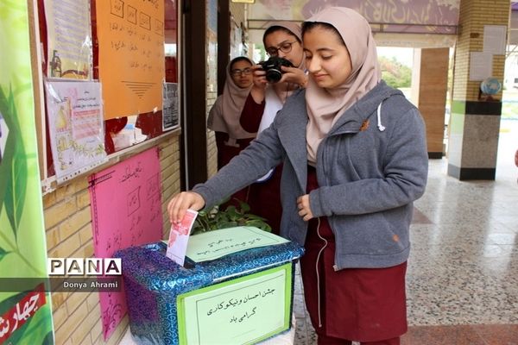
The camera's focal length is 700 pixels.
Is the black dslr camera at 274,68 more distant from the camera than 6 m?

no

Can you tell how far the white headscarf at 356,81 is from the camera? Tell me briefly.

The white headscarf at 356,81 sits about 2.34 m away.

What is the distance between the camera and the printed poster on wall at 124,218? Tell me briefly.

I'd estimate 2.52 m.

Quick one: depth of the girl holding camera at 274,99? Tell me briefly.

Close to 3.12 m.

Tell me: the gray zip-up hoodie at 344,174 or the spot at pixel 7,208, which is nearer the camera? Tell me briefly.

That's the spot at pixel 7,208.

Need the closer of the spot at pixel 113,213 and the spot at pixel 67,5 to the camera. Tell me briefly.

That would be the spot at pixel 67,5.

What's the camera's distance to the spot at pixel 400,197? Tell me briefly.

That's 2.29 m.

